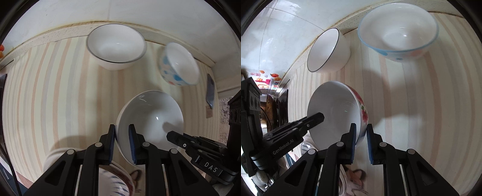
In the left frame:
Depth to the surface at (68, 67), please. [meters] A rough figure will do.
0.19
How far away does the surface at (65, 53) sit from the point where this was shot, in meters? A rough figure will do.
0.19
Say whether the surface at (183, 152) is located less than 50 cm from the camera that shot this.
yes
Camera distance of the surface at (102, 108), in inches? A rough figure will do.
8
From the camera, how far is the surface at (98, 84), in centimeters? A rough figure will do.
20
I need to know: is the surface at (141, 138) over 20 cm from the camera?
no
